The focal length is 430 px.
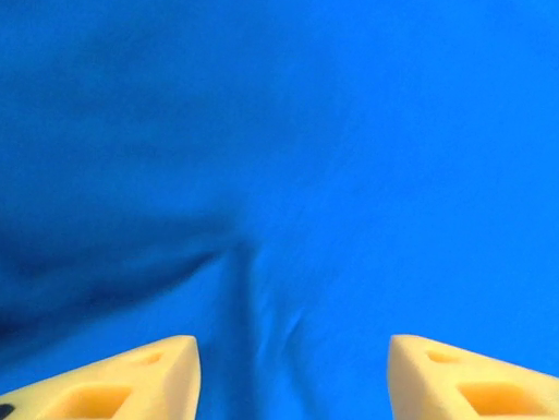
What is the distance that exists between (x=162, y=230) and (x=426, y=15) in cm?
13.1

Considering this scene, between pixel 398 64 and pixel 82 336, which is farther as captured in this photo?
pixel 398 64

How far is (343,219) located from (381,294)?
0.034 meters

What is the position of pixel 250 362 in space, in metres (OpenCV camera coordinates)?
(-0.010, 0.051, 0.146)

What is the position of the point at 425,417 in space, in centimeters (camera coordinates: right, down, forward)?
(2.4, 3.5, 7.1)

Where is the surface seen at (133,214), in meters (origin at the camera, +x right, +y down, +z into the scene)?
(-0.044, 0.001, 0.130)

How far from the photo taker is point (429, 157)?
17.0cm

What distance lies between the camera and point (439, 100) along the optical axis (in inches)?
6.72

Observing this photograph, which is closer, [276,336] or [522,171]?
[276,336]

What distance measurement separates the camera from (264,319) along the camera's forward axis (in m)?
0.147

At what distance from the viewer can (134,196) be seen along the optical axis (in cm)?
13.0

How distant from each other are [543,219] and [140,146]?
18.1cm

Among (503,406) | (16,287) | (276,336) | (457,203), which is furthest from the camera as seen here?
(457,203)

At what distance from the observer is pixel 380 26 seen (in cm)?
15.8

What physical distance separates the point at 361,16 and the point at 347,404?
14.4 centimetres

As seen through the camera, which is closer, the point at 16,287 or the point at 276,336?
the point at 16,287

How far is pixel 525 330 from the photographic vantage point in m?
0.196

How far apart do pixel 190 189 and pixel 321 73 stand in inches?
2.44

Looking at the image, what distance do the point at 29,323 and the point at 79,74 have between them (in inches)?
2.81

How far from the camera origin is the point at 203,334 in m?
0.140

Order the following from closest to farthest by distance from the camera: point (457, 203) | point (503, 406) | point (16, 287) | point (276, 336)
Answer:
point (503, 406) < point (16, 287) < point (276, 336) < point (457, 203)

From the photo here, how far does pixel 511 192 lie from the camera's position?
18.8 centimetres

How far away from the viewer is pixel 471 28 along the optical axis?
175mm
